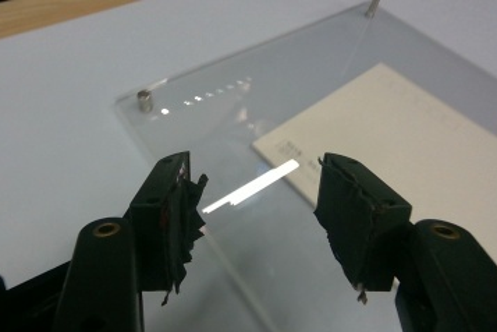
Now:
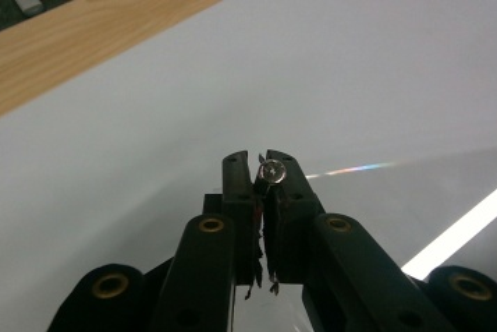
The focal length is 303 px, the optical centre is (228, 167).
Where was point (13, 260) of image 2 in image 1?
out of view
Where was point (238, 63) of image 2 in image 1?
[147, 44]
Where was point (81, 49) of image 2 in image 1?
[17, 31]
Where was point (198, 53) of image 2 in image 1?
[113, 34]
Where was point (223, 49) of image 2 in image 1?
[137, 33]
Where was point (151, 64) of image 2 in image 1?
[66, 39]
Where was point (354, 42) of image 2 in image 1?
[265, 36]
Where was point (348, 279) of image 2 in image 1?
on the gripper
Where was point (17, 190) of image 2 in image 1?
out of view
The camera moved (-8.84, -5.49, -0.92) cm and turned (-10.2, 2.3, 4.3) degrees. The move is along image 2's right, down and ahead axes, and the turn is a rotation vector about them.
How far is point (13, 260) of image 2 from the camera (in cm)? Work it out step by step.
Match in image 1: out of view, so can't triangulate
Estimated depth ≈ 15.9 cm
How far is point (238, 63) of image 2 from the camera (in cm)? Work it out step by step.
Match in image 1: (147, 44)
Lens distortion: small
With the camera's turn undone = (147, 44) rotated by (10.2, -2.3, -4.3) degrees = (113, -19)
Disparity in x = 113 − 238 = -125 px
Pixels from centre = 113 − 228 = -115 px
Depth = (focal length × move right − pixels from centre × move ahead) / disparity = (303 × (-8.84) − (-115) × (-0.92)) / (-125) = (-2678.52 − 105.8) / (-125) = -2784.32 / (-125) = 22.3 cm
